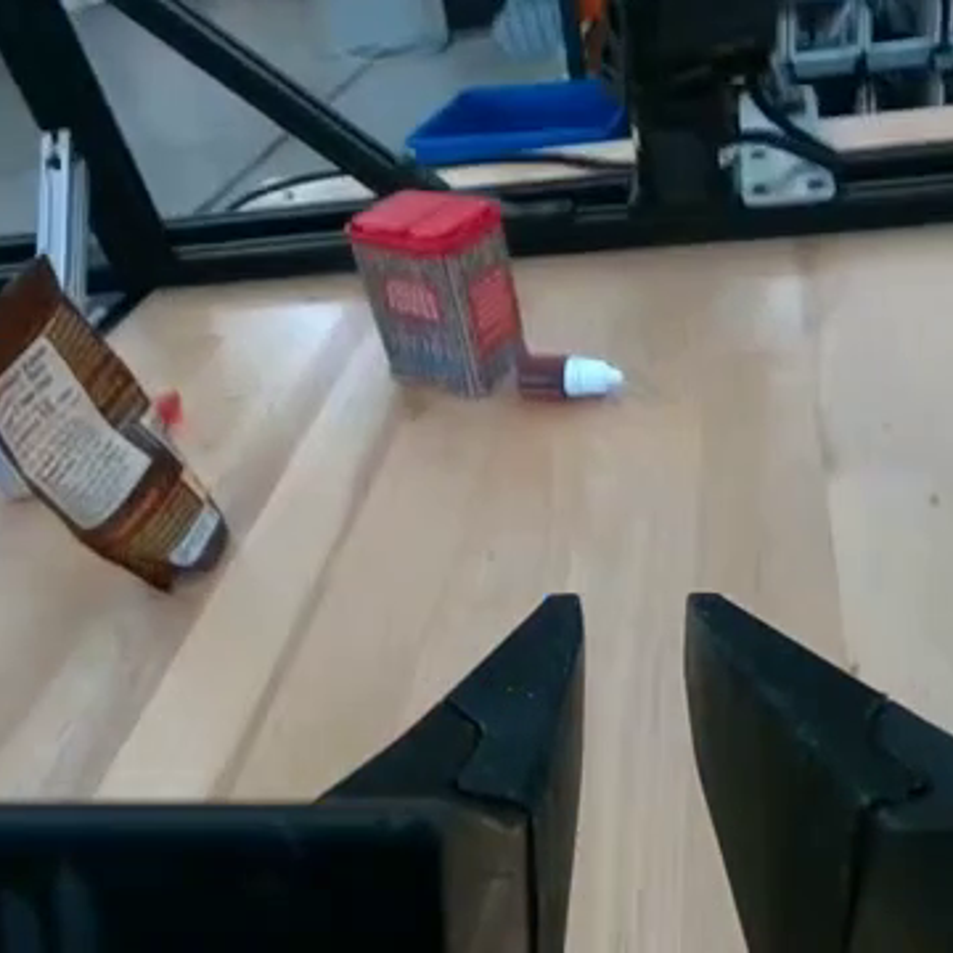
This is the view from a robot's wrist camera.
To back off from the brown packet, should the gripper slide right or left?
right
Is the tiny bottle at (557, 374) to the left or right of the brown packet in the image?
right
